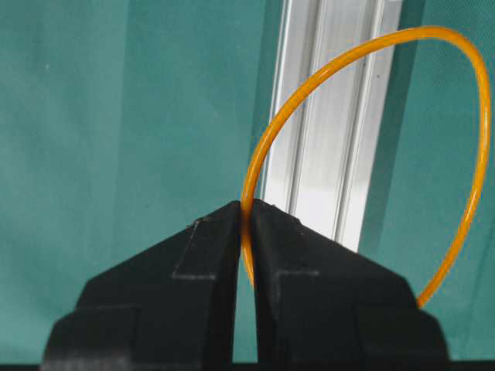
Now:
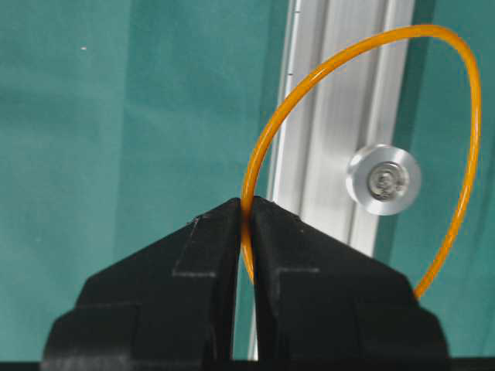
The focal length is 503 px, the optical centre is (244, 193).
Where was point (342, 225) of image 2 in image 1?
[360, 39]
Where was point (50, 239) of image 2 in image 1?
[59, 67]
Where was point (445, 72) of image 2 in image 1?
out of view
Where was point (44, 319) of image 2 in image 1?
[55, 155]
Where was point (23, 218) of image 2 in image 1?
[31, 42]
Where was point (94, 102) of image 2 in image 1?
out of view
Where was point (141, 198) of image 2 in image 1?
[152, 21]
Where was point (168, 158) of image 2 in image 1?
out of view
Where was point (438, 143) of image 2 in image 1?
out of view
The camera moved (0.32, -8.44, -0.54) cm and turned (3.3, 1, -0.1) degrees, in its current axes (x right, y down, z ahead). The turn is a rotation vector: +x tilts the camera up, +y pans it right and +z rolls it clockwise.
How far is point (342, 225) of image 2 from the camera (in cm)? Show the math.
Match in image 1: (360, 39)
Lens distortion: small
Corrected for the turn = (360, 39) rotated by (-3.3, -1, 0.1) degrees = (349, 71)
Disparity in y = 71 − 225 = -154 px
Pixels from centre = 71 − 193 = -122 px
Depth = (focal length × move down − pixels from centre × move ahead) / disparity = (503 × (-8.44) − (-122) × (-0.54)) / (-154) = (-4245.32 − 65.88) / (-154) = -4311.2 / (-154) = 28.0 cm
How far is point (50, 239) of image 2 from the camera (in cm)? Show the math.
Match in image 1: (59, 67)
Lens distortion: small
Corrected for the turn = (59, 67) rotated by (-3.3, -1, 0.1) degrees = (52, 96)
Disparity in y = 96 − 239 = -143 px
Pixels from centre = 96 − 193 = -97 px
Depth = (focal length × move down − pixels from centre × move ahead) / disparity = (503 × (-8.44) − (-97) × (-0.54)) / (-143) = (-4245.32 − 52.38) / (-143) = -4297.7 / (-143) = 30.1 cm
